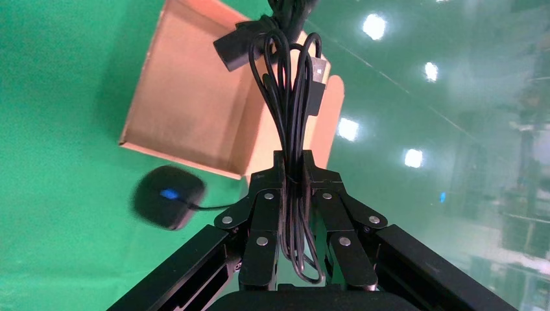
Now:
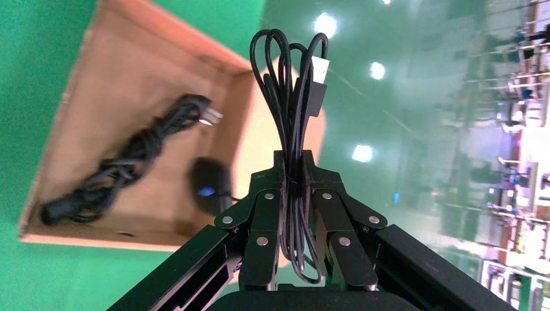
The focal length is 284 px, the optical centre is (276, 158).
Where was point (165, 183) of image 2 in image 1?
[217, 127]
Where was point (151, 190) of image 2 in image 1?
[207, 130]
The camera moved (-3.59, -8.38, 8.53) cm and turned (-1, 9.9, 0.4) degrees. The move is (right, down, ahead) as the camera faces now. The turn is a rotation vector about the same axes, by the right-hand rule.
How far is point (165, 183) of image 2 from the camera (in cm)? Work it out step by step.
In image 1: (217, 127)
Lens distortion: small
Without the rotation = (217, 127) rotated by (1, -9.9, -0.4) degrees = (163, 121)
Shift in y = 121 − 183 = -62 px
Pixels from centre = 121 − 158 = -37 px
Depth = (focal length × move down − pixels from centre × move ahead) / shift = (284 × (-8.38) − (-37) × 8.53) / (-62) = (-2379.92 − (-315.61)) / (-62) = -2064.31 / (-62) = 33.3 cm
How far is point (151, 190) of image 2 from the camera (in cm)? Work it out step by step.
In image 1: (207, 130)
Lens distortion: small
Without the rotation = (207, 130) rotated by (1, -9.9, -0.4) degrees = (152, 124)
Shift in y = 124 − 190 = -66 px
Pixels from centre = 124 − 158 = -34 px
Depth = (focal length × move down − pixels from centre × move ahead) / shift = (284 × (-8.38) − (-34) × 8.53) / (-66) = (-2379.92 − (-290.02)) / (-66) = -2089.9 / (-66) = 31.7 cm
